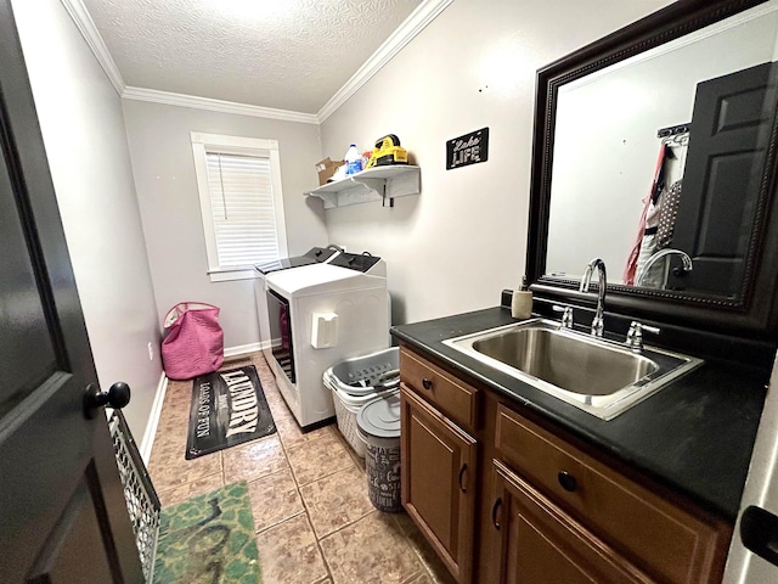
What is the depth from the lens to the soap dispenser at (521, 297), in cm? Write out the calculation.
Edges: (523, 275), (523, 320)
Physical size across the line of sight ≈ 18.4 cm
Size in pixels = 320 - 275 = 45 px
Focal length ≈ 330 px
Distance = focal length · physical size / size in pixels = 330 · 18.4 / 45 = 134.9 cm
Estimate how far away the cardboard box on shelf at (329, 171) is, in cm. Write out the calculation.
Edges: (317, 175), (344, 161)
Physical size across the line of sight ≈ 27.1 cm
Size in pixels = √((344 - 317)² + (175 - 161)²) = 30 px
Distance = focal length · physical size / size in pixels = 330 · 27.1 / 30 = 298.1 cm
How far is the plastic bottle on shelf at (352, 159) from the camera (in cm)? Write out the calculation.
Edges: (351, 143), (354, 174)
Physical size across the line of sight ≈ 22.7 cm
Size in pixels = √((354 - 351)² + (174 - 143)²) = 31 px
Distance = focal length · physical size / size in pixels = 330 · 22.7 / 31 = 241.6 cm
